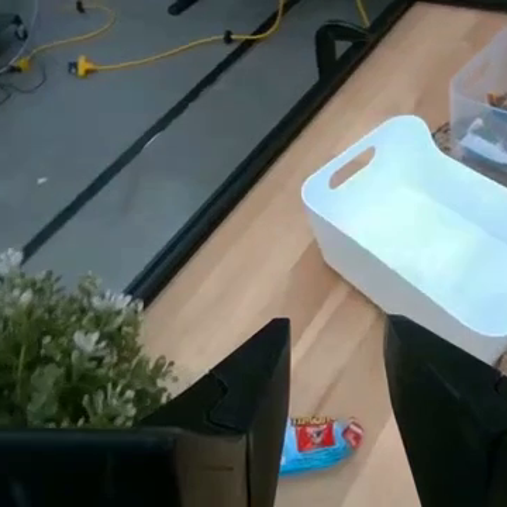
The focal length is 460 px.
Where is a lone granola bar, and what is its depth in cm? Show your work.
Position in the image: (318, 442)
Edges: (321, 417), (321, 469)
Apparent size = 469 - 417 = 52 px
Actual size ~ 3.5 cm
Distance from the camera = focal length * actual size / apparent size = 460 * 3.5 / 52 = 31.0 cm
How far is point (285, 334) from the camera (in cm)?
9.3
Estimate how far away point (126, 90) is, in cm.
249.6
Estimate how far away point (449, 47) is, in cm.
62.6
